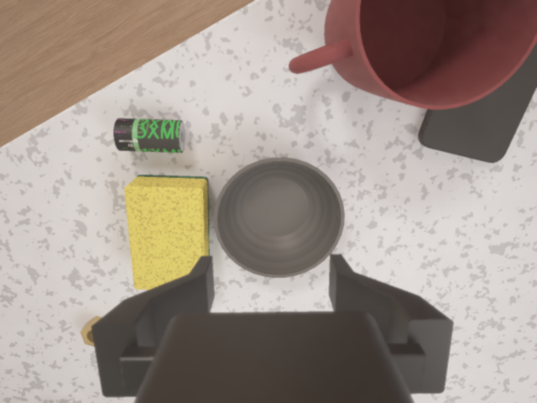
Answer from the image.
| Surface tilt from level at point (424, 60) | 1° |
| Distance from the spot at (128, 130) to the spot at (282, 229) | 154mm |
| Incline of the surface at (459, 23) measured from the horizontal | 88° |
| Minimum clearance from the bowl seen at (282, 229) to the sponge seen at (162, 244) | 8mm |
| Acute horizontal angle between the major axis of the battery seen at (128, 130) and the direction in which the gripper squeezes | 3° |
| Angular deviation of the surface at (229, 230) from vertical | 32° |
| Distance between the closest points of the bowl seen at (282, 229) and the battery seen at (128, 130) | 44mm |
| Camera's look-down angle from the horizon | 70° |
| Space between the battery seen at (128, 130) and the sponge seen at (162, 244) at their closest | 23mm |
